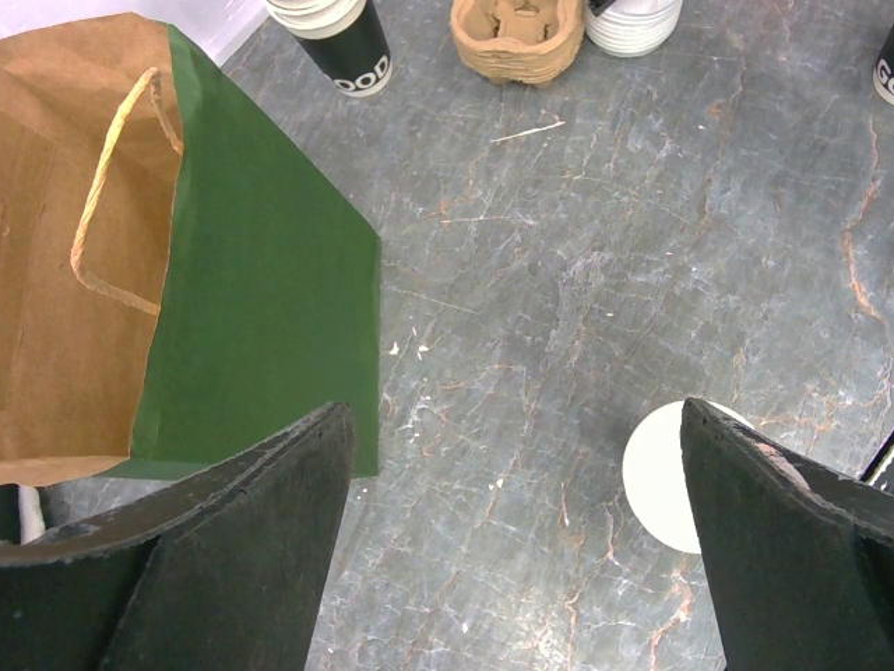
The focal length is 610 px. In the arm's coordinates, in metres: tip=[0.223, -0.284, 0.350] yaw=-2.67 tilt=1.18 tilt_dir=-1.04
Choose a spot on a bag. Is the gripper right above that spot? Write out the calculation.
Bag: pixel (148, 278)
Spot straight below the gripper: (578, 484)
Error right in the image: about -0.278 m
Error up in the image: about 0.131 m
Image right, in the arm's axes = (cos(yaw), sin(yaw)) = (cos(-2.67), sin(-2.67)) = (-0.891, -0.454)
Image up, in the arm's axes = (-sin(yaw), cos(yaw)) = (0.454, -0.891)
Move = error right * image right + error up * image up = -0.278 * (-0.891, -0.454) + 0.131 * (0.454, -0.891) = (0.307, 0.009) m
Goal = tip + move = (0.223, -0.284) + (0.307, 0.009) = (0.530, -0.275) m
Length of the move = sqrt(0.307^2 + 0.009^2) = 0.307 m
Lined up (within 0.02 m)? 0.307 >= 0.02, so no
